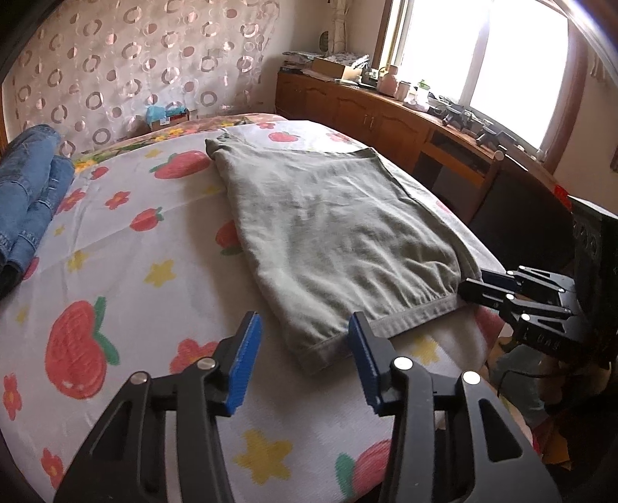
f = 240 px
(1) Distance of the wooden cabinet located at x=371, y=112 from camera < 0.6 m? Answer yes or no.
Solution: No.
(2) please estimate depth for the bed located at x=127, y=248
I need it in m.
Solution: Roughly 0.161 m.
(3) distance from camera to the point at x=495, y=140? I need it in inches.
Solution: Roughly 32.6 in.
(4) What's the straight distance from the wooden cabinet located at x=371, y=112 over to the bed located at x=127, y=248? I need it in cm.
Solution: Roughly 147.1 cm.
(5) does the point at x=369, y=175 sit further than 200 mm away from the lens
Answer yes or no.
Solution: Yes.
